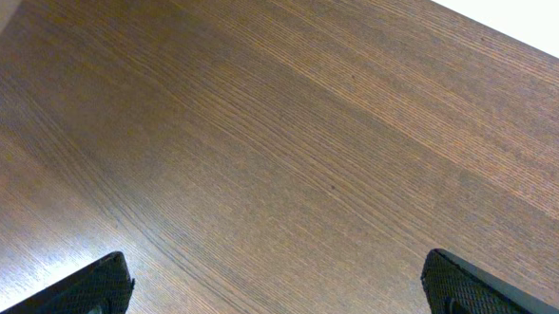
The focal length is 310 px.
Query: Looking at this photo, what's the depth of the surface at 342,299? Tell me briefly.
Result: Roughly 32.7 centimeters from the viewpoint.
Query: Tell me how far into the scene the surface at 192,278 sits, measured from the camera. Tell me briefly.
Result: Approximately 35.8 centimeters.
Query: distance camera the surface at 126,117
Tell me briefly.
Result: 39.9 centimeters from the camera.
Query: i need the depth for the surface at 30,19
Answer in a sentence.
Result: I'd say 44.7 centimeters.
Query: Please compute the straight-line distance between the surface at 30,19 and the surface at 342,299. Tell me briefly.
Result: 56.9 centimeters
